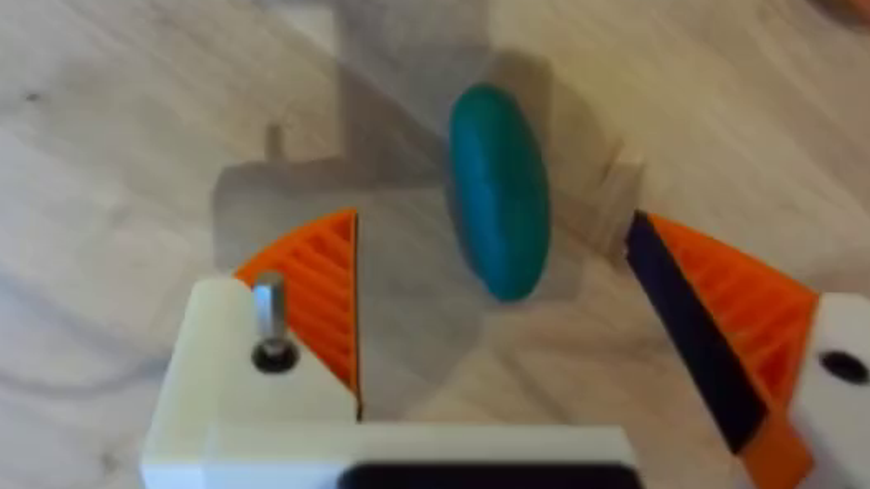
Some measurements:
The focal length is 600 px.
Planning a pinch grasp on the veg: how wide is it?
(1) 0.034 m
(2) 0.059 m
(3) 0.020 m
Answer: 1
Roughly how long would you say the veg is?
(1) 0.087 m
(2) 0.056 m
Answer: 1
